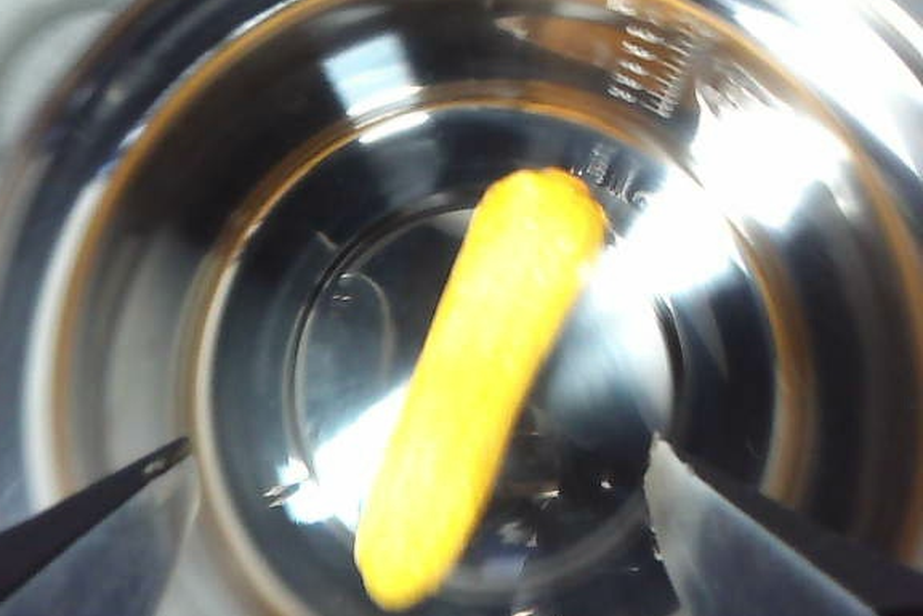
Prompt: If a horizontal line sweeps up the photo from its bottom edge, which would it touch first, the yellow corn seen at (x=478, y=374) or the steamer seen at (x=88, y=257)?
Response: the yellow corn

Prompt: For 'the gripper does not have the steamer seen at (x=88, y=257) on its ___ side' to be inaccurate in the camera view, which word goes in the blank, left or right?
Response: left

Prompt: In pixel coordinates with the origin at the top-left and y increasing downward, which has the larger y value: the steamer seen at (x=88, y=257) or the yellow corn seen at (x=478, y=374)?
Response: the yellow corn

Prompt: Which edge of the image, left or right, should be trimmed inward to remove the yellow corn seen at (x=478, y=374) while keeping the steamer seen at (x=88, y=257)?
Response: right

